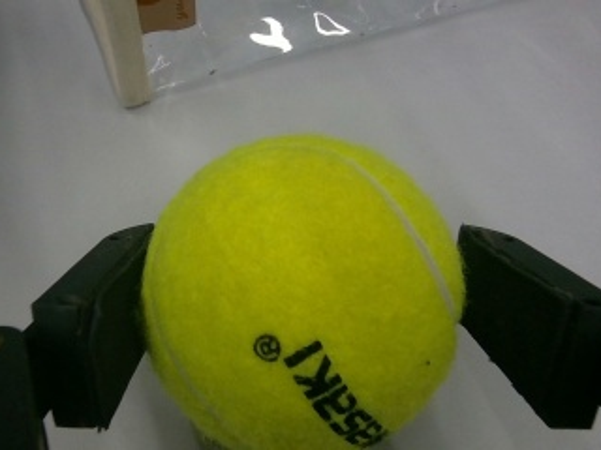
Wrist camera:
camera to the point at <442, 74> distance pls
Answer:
6.6 inches
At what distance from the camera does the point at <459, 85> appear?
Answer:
6.5 inches
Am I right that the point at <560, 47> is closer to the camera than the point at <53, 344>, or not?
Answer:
no
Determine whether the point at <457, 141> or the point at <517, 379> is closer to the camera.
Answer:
the point at <517, 379>
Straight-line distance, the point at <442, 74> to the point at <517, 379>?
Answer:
5.0 inches
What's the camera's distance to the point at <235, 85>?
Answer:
6.1 inches
